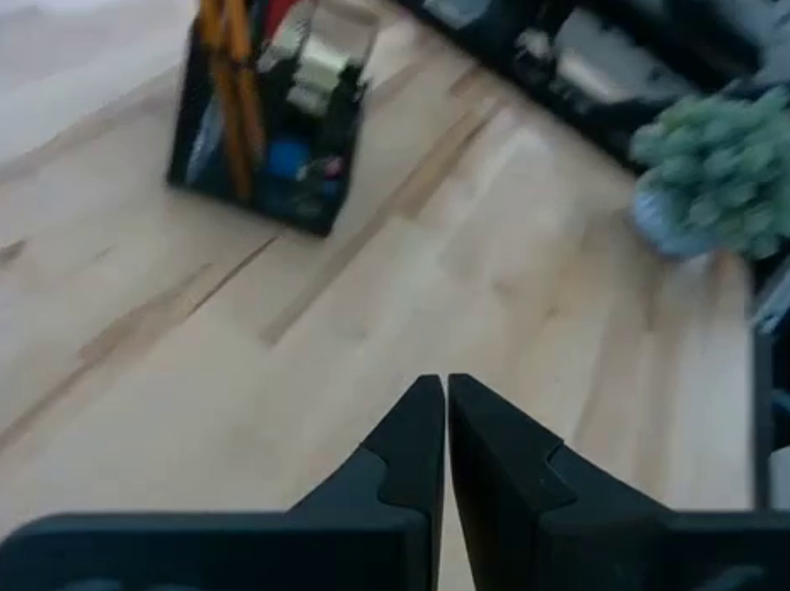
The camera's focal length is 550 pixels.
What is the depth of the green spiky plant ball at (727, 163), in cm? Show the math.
Real span ≈ 12.6 cm
Opposite edges: (721, 99), (736, 249)
Apparent span = √((736 - 721)² + (249 - 99)²) = 151 px
Distance = focal length × real span / apparent span = 550 × 12.6 / 151 = 45.9 cm
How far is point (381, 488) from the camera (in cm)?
6.2
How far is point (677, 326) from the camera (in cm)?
46.9
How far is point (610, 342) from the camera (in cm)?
42.0
